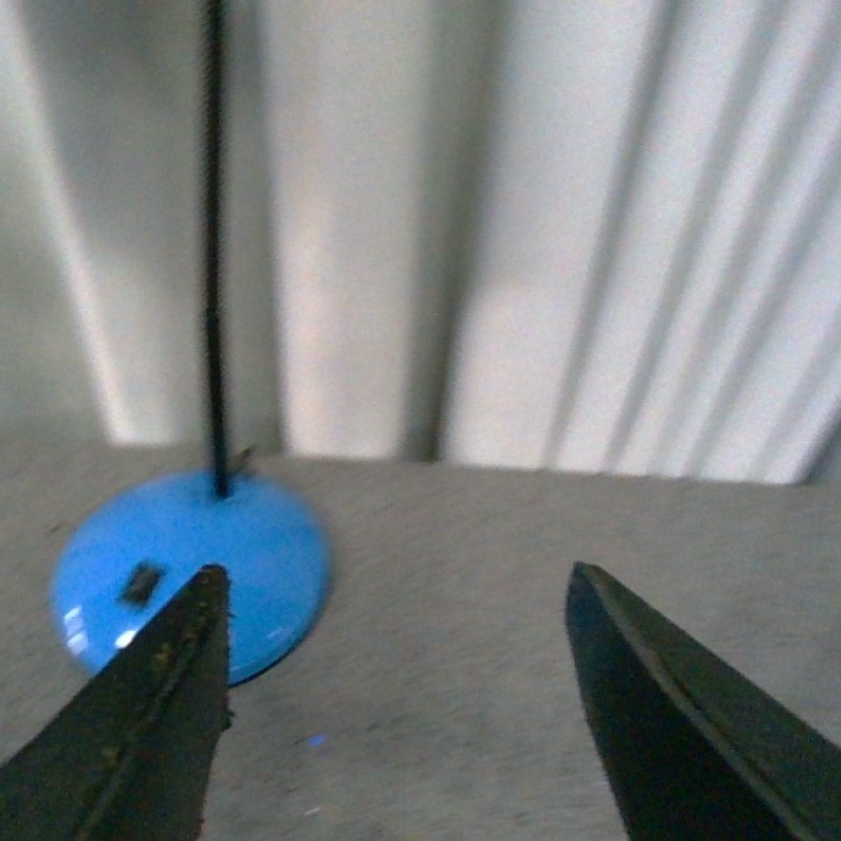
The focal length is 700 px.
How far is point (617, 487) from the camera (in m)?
0.415
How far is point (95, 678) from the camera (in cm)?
7.1
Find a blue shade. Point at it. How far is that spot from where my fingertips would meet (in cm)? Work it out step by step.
Where the fingertips would meet: pixel (383, 585), depth ≈ 10.0 cm
Blue shade: pixel (170, 524), depth ≈ 36.1 cm
Forward = object depth - fingertip depth = 36.1 - 10.0 = 26.1 cm
Right of the fingertips ≈ -9.0 cm
Down from the fingertips ≈ 2.7 cm
Straight-line distance = √(forward² + right² + down²) = √(26.1² + (-9.0)² + 2.7²) = 27.7 cm
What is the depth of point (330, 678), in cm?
31.9
